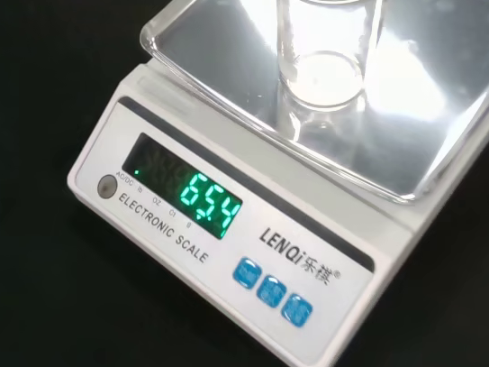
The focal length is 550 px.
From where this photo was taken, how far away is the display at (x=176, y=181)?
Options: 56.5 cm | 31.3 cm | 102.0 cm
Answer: 31.3 cm
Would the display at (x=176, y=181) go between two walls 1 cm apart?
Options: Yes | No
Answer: No
